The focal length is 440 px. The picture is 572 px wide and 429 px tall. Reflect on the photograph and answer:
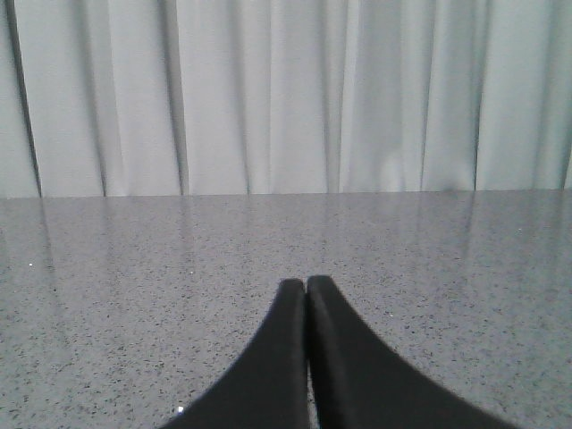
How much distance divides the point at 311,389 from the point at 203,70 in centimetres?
56.3

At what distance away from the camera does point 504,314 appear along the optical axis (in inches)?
15.07

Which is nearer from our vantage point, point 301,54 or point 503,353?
point 503,353

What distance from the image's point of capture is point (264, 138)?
73.7 cm

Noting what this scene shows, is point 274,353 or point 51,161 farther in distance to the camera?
point 51,161

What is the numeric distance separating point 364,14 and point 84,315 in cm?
55.9

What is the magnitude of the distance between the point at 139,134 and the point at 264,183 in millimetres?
219

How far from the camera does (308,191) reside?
0.760m

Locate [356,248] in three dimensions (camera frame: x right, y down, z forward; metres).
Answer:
(0.096, 0.064, 0.528)

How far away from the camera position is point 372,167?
29.86 inches

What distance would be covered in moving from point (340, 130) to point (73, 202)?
1.521 ft

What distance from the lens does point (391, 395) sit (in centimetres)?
4.3

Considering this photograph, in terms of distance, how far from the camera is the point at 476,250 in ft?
1.705

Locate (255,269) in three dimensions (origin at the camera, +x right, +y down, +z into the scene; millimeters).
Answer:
(-22, 81, 478)

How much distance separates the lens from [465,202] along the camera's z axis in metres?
0.715

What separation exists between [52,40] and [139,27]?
0.437 ft

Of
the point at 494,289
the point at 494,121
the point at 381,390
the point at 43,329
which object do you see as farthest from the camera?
the point at 494,121

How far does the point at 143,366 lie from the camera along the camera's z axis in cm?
32.1

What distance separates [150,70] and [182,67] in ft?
0.162

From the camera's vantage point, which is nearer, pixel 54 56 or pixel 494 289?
pixel 494 289

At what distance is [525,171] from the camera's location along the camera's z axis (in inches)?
30.65

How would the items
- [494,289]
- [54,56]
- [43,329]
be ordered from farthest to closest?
1. [54,56]
2. [494,289]
3. [43,329]

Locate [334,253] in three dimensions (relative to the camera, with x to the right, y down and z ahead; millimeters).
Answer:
(69, 68, 516)
